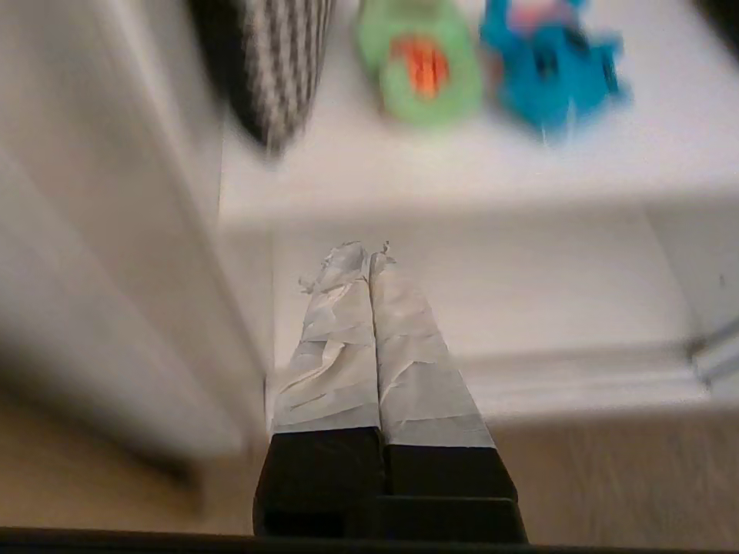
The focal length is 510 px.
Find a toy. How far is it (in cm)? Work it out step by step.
Location: (412, 31)
Endpoints: (363, 62), (476, 62)
Size in pixels = 476 - 363 = 113 px
Physical size ≈ 11.3 cm
Depth = focal length · physical size / size in pixels = 510 · 11.3 / 113 = 51.0 cm
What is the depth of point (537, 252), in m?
0.966
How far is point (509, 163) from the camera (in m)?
0.493
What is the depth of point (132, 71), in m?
0.328
